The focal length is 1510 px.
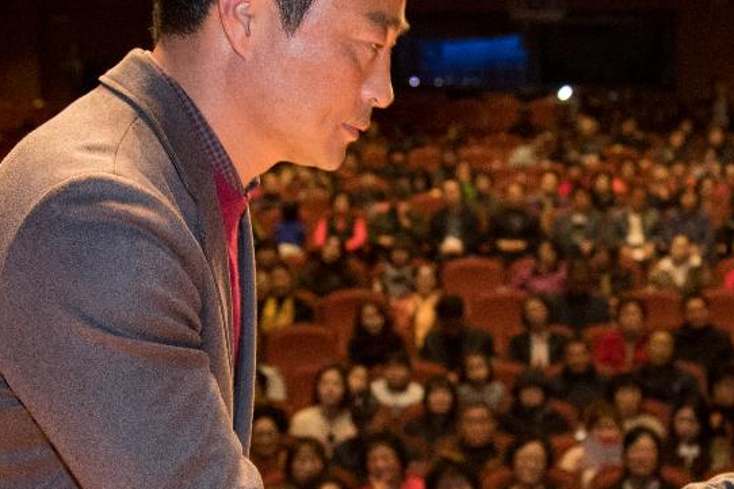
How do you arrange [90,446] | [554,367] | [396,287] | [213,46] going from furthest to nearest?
[396,287] > [554,367] > [213,46] > [90,446]

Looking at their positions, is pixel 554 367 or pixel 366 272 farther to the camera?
pixel 366 272

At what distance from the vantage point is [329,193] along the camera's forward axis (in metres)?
12.9

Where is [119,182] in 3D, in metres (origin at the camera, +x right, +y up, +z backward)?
(-0.20, 0.05, -1.29)

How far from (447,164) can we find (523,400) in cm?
659

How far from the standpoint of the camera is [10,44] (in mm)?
17983

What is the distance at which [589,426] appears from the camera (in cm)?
650

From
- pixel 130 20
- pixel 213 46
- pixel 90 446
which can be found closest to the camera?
pixel 90 446

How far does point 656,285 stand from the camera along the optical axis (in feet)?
32.5

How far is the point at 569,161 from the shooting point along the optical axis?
14129 millimetres

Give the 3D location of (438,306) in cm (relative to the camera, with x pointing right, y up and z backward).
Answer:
(39, -34, -834)

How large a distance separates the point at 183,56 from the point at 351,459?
508 cm

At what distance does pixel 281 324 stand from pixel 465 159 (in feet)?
17.8

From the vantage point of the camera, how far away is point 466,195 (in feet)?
40.8

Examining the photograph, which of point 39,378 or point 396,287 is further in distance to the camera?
point 396,287

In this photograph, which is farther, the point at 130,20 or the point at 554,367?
the point at 130,20

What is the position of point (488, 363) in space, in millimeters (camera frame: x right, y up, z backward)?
(587, -578, -7295)

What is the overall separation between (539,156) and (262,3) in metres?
13.4

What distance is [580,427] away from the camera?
269 inches

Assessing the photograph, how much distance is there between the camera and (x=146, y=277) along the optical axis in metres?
1.27

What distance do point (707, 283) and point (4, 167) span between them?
8.93 meters

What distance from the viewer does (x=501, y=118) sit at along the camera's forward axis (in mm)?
17496

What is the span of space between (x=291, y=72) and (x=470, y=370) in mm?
5866
